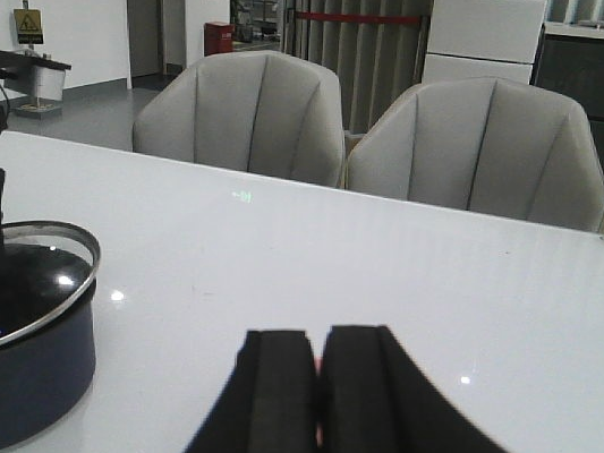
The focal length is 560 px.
[request] I'd like to know how much farther pixel [279, 77] is than pixel [312, 422] from where the camera is. [centimetres] Format: JSON
[reply] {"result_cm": 115.6}
[request] Which is closer: pixel [300, 124], pixel [571, 429]? Format: JSON
[reply] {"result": "pixel [571, 429]"}
[request] what depth is pixel [113, 413] at
[centimetres] Format: JSON
[reply] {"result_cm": 43.6}
[request] Please identify which of pixel [223, 251] and pixel [79, 384] is nearest the camera. Format: JSON
[reply] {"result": "pixel [79, 384]"}
